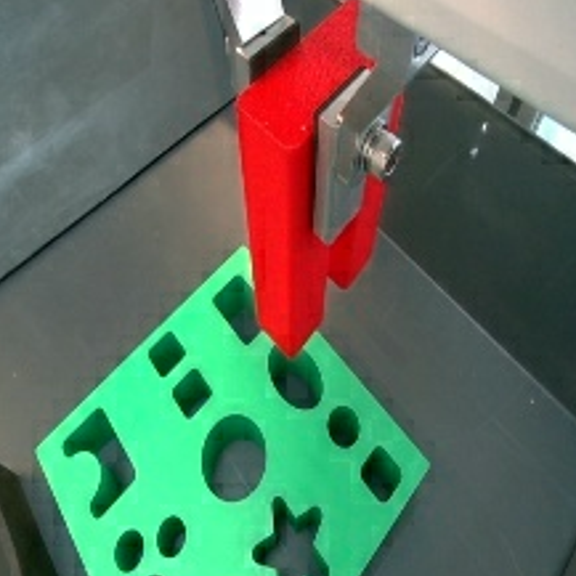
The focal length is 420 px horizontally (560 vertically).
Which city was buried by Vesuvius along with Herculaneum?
Pompeii was buried by the eruption of Vesuvius in AD 79.
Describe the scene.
A metal gripper holds a red piece with a long, pointed end above a green board. The board has holes of several shapes, including ovals, rounded squares and a star-like one. It rests on a dark grey surface, with dark panels behind it.
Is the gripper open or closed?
Closed on a red object.
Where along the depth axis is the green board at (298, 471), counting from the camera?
32.8 cm
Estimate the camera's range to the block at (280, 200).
12.9 cm
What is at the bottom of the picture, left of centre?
It is a green board with cutouts of various shapes.
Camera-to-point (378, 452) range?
34.0 cm
